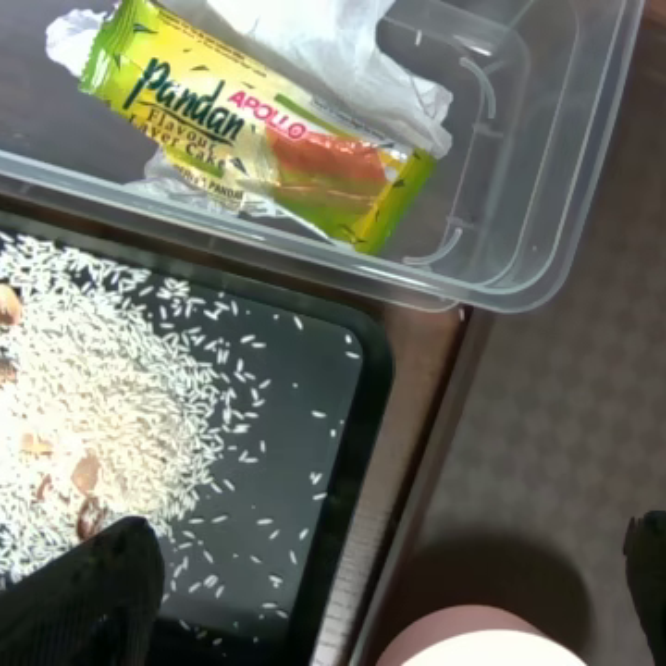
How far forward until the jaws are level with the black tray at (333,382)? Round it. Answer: 18 centimetres
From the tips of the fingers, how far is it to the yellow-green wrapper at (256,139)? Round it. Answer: 20 centimetres
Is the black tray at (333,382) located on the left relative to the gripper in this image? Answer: yep
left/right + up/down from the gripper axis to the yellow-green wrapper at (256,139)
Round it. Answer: left: 5 centimetres, up: 4 centimetres
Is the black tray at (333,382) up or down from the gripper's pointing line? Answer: down
